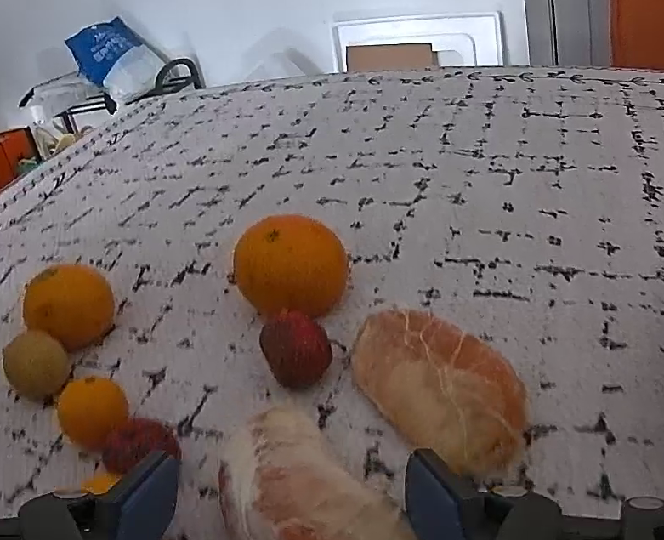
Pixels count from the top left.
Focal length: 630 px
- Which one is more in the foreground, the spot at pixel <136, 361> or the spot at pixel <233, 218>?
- The closer one is the spot at pixel <136, 361>.
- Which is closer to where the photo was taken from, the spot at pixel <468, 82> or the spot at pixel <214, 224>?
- The spot at pixel <214, 224> is closer to the camera.
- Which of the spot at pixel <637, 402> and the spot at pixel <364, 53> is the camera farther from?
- It's the spot at pixel <364, 53>.
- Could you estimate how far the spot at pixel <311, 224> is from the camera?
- 233 mm.
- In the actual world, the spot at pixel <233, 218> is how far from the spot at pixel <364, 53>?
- ~1488 mm
